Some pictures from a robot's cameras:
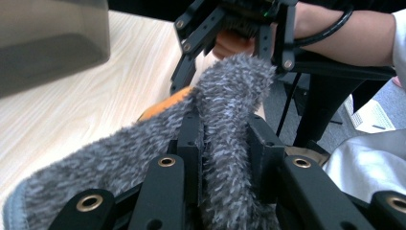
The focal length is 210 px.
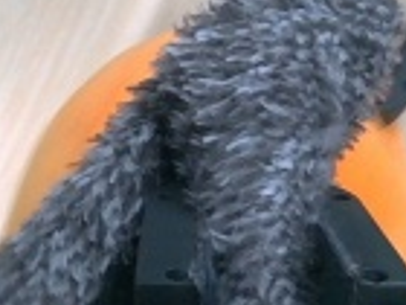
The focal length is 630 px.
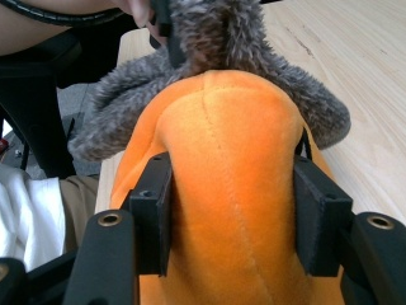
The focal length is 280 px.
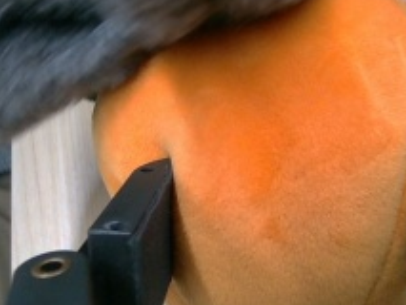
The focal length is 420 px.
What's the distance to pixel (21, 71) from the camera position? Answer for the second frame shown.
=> 29.2 centimetres
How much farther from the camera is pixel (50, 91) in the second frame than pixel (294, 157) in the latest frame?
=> 20.5 centimetres
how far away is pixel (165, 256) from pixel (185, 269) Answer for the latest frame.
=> 0.7 centimetres
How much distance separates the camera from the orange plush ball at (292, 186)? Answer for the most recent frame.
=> 8.0 centimetres
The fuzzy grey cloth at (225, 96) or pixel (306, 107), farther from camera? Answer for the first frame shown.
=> Pixel (306, 107)
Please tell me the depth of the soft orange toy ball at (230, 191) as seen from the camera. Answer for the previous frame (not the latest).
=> 8.0 centimetres
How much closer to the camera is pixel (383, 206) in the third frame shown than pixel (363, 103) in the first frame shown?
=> 92.5 centimetres
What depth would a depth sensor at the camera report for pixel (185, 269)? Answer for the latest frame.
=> 8.8 centimetres
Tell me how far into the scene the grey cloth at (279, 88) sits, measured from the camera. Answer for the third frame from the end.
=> 9.1 centimetres
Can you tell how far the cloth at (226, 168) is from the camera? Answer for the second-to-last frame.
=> 8.1 centimetres
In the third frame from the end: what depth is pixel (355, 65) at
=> 9.4 centimetres
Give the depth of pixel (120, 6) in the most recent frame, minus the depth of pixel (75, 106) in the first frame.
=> -17.2 centimetres
